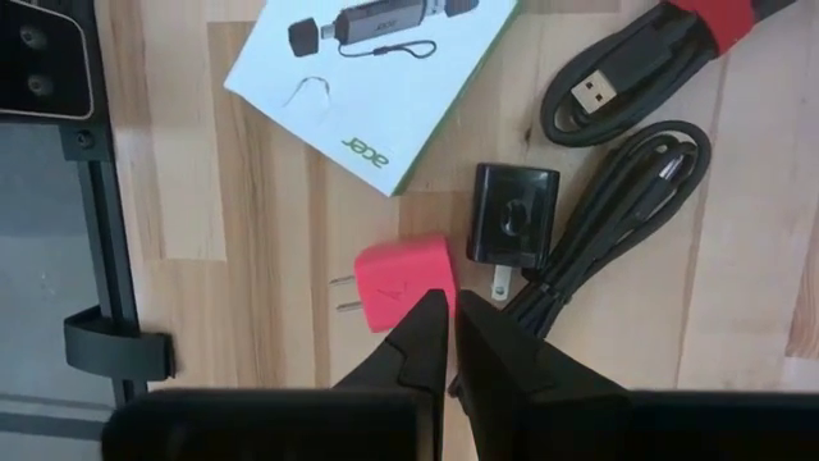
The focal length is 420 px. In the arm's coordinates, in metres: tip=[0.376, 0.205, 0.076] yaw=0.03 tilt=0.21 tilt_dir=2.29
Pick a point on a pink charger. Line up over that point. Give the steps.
Pink charger: pixel (399, 284)
Spot straight below the gripper: (458, 247)
Gap right in the image ~ -0.023 m
Gap up in the image ~ -0.013 m
Image right, in the arm's axes = (cos(yaw), sin(yaw)) = (cos(0.03), sin(0.03)) = (1.000, 0.030)
Image up, in the arm's axes = (-sin(yaw), cos(yaw)) = (-0.030, 1.000)
Move = gap right * image right + gap up * image up = -0.023 * (1.000, 0.030) + (-0.013) * (-0.030, 1.000) = (-0.023, -0.014) m
Goal = tip + move = (0.376, 0.205) + (-0.023, -0.014) = (0.353, 0.191) m
Length of the move = sqrt((-0.023)**2 + (-0.014)**2) = 0.027 m
Already lined up (within 0.02 m)? 0.027 >= 0.02, so no
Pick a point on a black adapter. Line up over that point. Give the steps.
Black adapter: pixel (512, 217)
Spot straight below the gripper: (458, 247)
Gap right in the image ~ 0.019 m
Gap up in the image ~ 0.014 m
Image right, in the arm's axes = (cos(yaw), sin(yaw)) = (cos(0.03), sin(0.03)) = (1.000, 0.030)
Image up, in the arm's axes = (-sin(yaw), cos(yaw)) = (-0.030, 1.000)
Move = gap right * image right + gap up * image up = 0.019 * (1.000, 0.030) + 0.014 * (-0.030, 1.000) = (0.019, 0.015) m
Goal = tip + move = (0.376, 0.205) + (0.019, 0.015) = (0.395, 0.220) m
Length of the move = sqrt(0.019**2 + 0.015**2) = 0.024 m
Already lined up (within 0.02 m)? 0.024 >= 0.02, so no
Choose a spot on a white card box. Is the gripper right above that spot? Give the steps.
White card box: pixel (373, 77)
Spot straight below the gripper: (458, 247)
Gap right in the image ~ -0.036 m
Gap up in the image ~ 0.067 m
Image right, in the arm's axes = (cos(yaw), sin(yaw)) = (cos(0.03), sin(0.03)) = (1.000, 0.030)
Image up, in the arm's axes = (-sin(yaw), cos(yaw)) = (-0.030, 1.000)
Move = gap right * image right + gap up * image up = -0.036 * (1.000, 0.030) + 0.067 * (-0.030, 1.000) = (-0.038, 0.066) m
Goal = tip + move = (0.376, 0.205) + (-0.038, 0.066) = (0.338, 0.271) m
Length of the move = sqrt((-0.038)**2 + 0.066**2) = 0.076 m
Lined up (within 0.02 m)? 0.076 >= 0.02, so no
